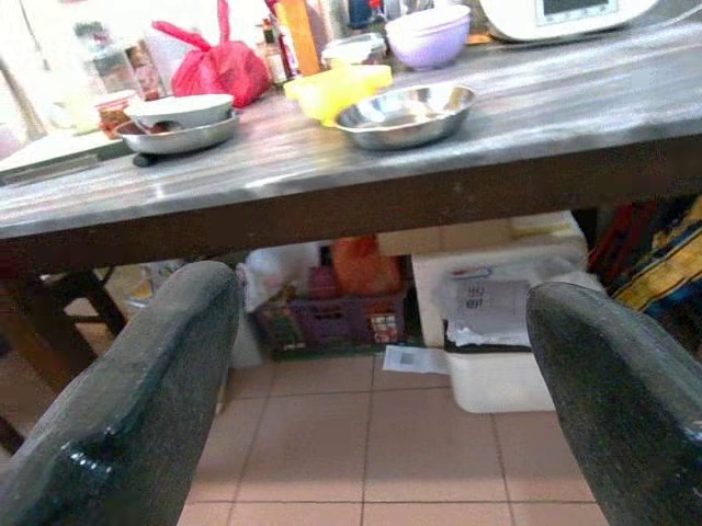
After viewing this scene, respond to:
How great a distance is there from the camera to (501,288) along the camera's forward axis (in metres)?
0.93

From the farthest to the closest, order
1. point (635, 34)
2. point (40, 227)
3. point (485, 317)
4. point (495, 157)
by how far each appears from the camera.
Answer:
point (485, 317)
point (635, 34)
point (40, 227)
point (495, 157)

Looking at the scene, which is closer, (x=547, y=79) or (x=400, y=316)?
(x=547, y=79)

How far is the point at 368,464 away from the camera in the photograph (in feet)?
3.15

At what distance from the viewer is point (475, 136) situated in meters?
0.45

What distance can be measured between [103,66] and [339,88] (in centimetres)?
66.2

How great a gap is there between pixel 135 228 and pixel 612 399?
54.2 centimetres

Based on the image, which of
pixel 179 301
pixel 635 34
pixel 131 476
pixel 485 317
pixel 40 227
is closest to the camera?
pixel 131 476

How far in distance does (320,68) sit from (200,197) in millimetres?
441

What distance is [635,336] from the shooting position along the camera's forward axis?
7.1 centimetres

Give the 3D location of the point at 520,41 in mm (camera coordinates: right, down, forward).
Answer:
(266, -355, 724)

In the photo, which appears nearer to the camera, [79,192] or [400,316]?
[79,192]

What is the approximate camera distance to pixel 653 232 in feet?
3.65

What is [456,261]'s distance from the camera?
101.0 cm

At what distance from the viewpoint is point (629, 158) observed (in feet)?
1.35

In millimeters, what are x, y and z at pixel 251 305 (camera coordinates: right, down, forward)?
(-270, 117, 1161)

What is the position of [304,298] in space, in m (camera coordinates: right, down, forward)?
(-0.136, 0.101, 1.178)

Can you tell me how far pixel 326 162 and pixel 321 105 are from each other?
11.9cm

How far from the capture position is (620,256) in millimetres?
1165

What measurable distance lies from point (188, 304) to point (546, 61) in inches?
27.68

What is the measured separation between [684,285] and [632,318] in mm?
954

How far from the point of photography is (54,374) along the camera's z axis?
2.385ft

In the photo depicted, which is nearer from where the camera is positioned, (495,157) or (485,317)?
(495,157)
